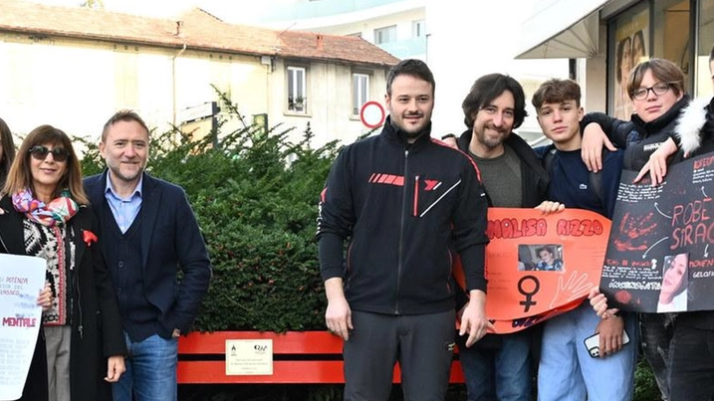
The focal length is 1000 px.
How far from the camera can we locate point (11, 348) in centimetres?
402

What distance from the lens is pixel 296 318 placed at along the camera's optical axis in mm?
5134

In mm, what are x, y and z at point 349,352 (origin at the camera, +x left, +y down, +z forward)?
(40, 722, 4730)

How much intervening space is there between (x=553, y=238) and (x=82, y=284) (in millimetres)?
2348

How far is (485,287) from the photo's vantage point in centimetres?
485

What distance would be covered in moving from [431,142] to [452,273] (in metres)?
0.68

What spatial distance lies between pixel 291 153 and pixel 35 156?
2.87m

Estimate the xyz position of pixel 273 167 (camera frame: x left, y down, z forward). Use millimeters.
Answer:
(552, -214, 6555)

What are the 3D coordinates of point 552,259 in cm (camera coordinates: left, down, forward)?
(-95, 30, 510)

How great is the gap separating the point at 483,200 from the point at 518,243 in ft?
1.33

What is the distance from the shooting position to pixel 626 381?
5.01 m

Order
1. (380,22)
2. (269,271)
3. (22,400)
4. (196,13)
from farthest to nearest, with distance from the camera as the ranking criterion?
(380,22) → (196,13) → (269,271) → (22,400)

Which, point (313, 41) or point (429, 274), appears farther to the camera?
point (313, 41)

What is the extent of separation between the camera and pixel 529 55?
49.1 ft

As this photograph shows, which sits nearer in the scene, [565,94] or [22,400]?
[22,400]

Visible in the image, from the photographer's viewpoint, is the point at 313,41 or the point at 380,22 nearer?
the point at 313,41

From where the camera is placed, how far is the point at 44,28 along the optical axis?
37636 mm

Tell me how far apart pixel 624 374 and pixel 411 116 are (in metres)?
1.63

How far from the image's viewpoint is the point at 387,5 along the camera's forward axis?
65421 millimetres

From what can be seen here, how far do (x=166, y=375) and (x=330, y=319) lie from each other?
2.68 feet

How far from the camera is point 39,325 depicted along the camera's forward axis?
4.11 m

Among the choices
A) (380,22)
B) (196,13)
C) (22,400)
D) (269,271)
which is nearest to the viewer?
(22,400)

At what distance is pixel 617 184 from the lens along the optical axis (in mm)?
5134
